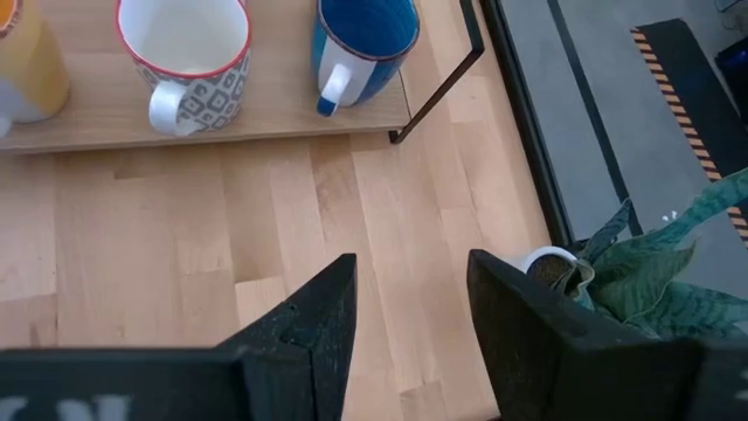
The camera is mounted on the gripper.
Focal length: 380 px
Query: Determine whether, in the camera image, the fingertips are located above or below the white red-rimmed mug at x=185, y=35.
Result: below
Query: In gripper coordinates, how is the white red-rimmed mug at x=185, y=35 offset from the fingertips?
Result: left 15 centimetres, up 8 centimetres, forward 20 centimetres
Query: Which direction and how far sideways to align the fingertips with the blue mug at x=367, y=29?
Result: left 2 centimetres
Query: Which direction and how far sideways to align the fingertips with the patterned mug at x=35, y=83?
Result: left 25 centimetres
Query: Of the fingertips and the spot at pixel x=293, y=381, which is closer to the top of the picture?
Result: the fingertips
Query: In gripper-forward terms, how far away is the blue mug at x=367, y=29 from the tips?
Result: 29 centimetres
